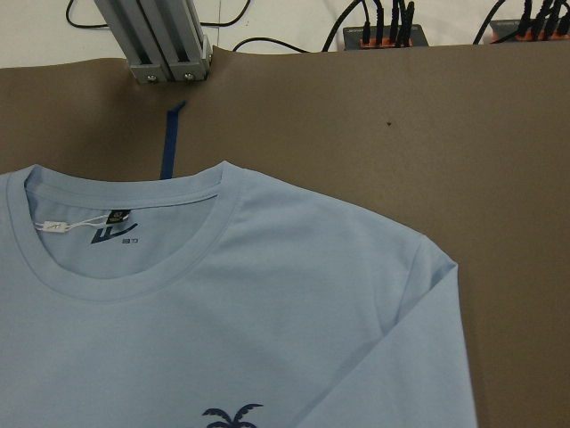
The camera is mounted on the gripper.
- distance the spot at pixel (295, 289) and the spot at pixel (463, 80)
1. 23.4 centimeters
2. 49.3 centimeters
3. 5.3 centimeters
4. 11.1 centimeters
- 1
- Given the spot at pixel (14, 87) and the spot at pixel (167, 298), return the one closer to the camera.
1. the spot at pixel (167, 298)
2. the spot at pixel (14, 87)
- 1
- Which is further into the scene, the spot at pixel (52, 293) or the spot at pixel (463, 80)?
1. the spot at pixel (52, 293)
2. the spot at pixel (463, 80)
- 2
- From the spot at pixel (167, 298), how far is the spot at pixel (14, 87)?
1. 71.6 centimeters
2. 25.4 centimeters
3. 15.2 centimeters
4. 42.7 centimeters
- 2
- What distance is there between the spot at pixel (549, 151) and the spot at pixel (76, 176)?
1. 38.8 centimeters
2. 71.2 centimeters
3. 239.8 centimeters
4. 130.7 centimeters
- 1
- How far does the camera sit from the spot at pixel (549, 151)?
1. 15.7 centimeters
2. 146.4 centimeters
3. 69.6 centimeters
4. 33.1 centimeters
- 4
